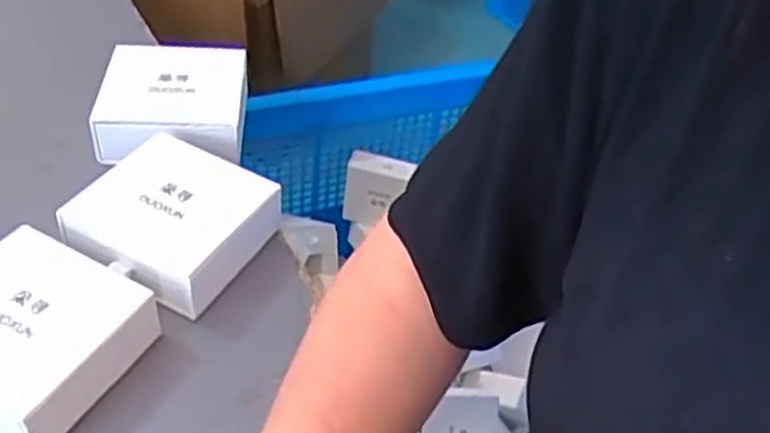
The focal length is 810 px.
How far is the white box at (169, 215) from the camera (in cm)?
47.1
